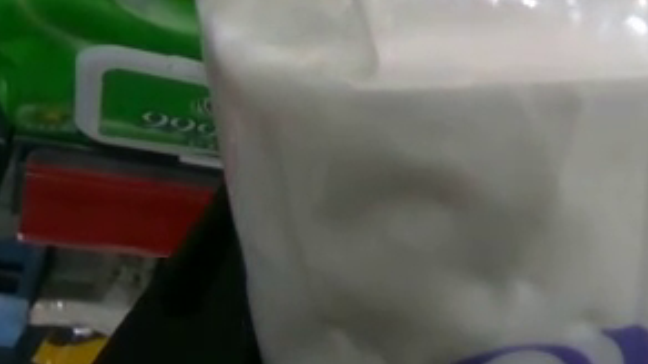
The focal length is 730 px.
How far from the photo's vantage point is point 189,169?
0.316m

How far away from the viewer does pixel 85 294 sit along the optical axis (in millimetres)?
674

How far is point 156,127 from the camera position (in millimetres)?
283

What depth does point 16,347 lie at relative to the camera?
2.221 feet

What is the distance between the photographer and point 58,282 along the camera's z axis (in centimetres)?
67.4

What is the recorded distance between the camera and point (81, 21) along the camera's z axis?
0.250 meters

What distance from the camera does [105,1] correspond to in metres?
0.247
